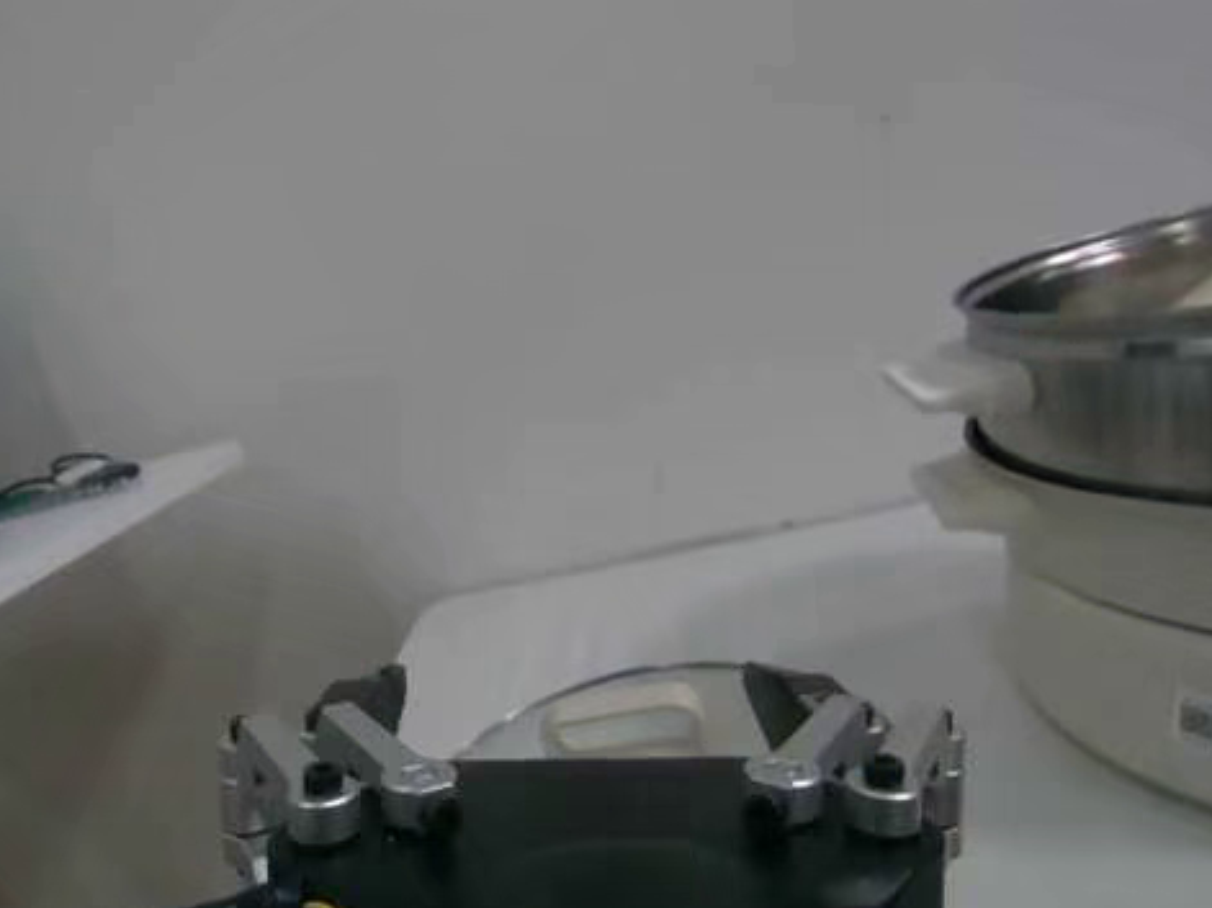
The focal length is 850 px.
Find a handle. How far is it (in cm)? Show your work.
Pixel: (968, 381)
Endpoints: (883, 378), (1030, 378)
Span in pixels = 1030 - 883 = 147 px
Real span ~ 6.9 cm
Depth = focal length * real span / span in pixels = 850 * 6.9 / 147 = 39.9 cm
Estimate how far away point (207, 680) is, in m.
0.898
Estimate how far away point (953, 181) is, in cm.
67.6
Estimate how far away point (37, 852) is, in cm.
99.8
